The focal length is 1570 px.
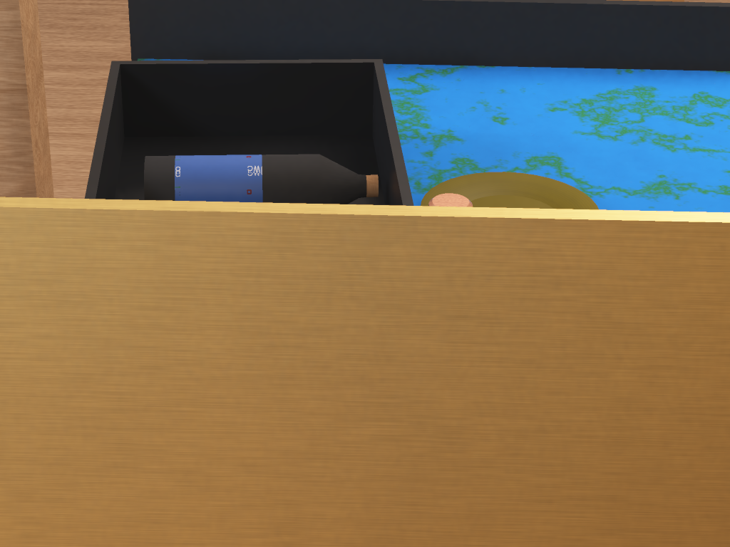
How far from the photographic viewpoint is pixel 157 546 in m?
1.580

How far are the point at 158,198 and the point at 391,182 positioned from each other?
307 millimetres

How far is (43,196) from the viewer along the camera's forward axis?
3344mm

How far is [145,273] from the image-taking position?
1.427 m

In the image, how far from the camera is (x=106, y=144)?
81.35 inches

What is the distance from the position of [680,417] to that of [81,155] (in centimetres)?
280.5

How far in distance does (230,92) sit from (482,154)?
0.386m

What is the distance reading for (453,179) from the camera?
222.1 cm

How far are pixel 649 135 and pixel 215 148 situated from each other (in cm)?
66.3

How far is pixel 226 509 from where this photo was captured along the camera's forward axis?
5.106 ft

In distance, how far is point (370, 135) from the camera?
93.66 inches

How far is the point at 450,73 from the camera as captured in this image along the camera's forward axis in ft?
8.587

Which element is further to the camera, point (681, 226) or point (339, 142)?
point (339, 142)

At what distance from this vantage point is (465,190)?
2.202 m

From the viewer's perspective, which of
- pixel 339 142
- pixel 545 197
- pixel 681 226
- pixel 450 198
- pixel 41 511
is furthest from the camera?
pixel 339 142

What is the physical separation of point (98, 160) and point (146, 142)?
0.340m

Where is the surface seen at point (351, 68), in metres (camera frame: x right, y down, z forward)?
(-0.021, -0.305, 2.327)

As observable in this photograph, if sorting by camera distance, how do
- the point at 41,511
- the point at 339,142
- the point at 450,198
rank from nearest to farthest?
the point at 41,511, the point at 450,198, the point at 339,142

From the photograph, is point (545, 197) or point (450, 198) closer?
point (450, 198)

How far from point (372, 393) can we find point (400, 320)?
0.279 feet

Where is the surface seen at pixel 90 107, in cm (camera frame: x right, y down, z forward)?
(-75.9, -46.1, 434.7)

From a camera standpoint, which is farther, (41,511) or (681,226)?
(41,511)

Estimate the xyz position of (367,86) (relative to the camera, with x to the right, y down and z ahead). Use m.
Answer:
(0.004, -0.280, 2.343)
